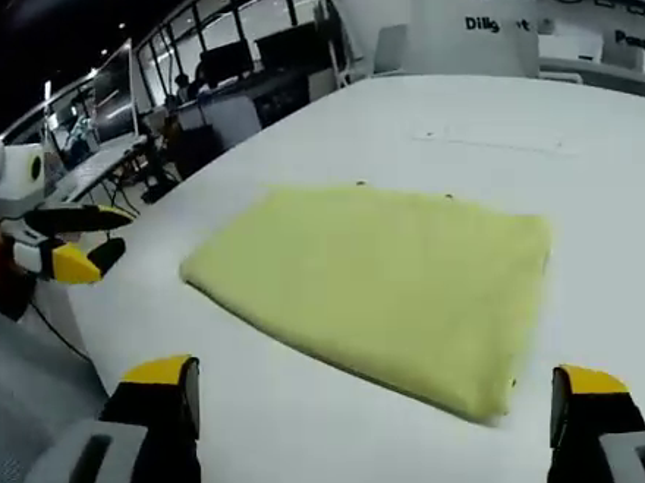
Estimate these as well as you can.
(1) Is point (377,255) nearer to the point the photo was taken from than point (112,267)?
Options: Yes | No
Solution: Yes
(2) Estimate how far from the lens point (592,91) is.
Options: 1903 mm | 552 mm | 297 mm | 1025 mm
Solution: 552 mm
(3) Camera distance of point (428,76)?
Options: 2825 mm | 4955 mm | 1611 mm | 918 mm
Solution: 918 mm
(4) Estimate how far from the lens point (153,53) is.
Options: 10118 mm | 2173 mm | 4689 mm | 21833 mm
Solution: 4689 mm
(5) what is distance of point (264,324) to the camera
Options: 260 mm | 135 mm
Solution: 260 mm
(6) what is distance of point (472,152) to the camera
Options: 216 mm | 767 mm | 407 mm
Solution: 407 mm
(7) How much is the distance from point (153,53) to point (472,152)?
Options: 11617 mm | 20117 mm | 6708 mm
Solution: 6708 mm
